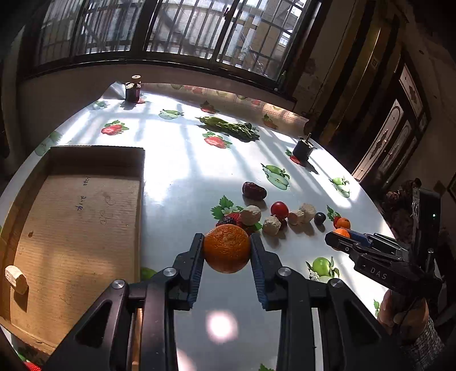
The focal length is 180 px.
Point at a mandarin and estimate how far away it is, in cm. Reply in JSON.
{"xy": [227, 247], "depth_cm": 11.1}
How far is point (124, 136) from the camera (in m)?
0.331
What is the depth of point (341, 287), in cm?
6.2
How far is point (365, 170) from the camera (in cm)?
228.9
